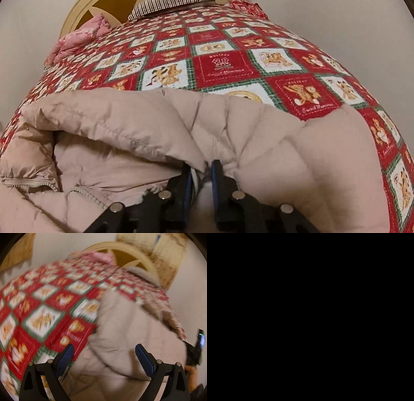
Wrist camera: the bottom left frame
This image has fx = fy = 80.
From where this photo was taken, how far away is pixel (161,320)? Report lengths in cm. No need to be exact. approximately 23 cm
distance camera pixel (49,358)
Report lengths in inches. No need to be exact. approximately 4 in
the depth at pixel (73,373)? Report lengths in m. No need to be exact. approximately 0.09 m
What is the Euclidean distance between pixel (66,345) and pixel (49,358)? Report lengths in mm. approximately 42 mm
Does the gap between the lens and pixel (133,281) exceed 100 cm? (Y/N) N
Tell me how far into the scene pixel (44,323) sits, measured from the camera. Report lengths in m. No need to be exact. approximately 0.14 m
